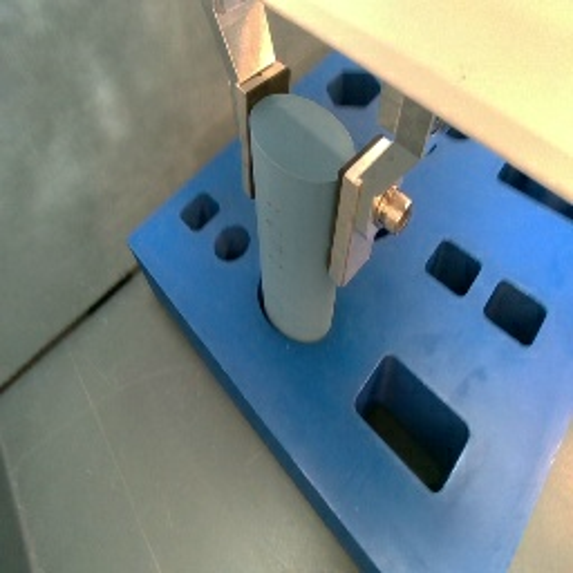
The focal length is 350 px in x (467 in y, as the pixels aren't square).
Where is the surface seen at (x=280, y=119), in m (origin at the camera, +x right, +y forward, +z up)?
(0.000, 0.122, 0.044)

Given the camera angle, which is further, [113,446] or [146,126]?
[146,126]

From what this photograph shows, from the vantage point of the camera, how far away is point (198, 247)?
21.5 centimetres

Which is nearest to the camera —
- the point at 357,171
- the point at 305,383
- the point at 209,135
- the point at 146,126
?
the point at 357,171

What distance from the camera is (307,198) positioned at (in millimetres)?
112

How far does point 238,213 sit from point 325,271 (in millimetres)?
100

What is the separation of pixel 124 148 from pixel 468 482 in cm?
27.5

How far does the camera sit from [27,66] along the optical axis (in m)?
0.244

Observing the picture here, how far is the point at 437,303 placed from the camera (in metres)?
0.176

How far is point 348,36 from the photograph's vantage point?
7.7 centimetres

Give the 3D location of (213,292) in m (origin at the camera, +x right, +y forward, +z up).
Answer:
(-0.037, 0.197, -0.001)

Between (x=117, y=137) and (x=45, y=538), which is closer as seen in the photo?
(x=45, y=538)

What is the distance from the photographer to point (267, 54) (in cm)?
13.1

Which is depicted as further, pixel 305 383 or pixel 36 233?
pixel 36 233

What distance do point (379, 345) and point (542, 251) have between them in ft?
0.318

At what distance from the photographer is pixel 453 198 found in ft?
0.677

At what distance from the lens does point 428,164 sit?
0.728 ft

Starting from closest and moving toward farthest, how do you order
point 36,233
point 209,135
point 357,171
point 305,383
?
1. point 357,171
2. point 305,383
3. point 36,233
4. point 209,135

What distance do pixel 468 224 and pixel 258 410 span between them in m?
0.139

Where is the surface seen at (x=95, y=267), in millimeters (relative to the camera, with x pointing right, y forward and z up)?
(-140, 264, 12)

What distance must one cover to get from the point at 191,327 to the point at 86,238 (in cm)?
13.0

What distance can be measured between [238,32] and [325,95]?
16.4 centimetres

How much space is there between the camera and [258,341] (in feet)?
0.587
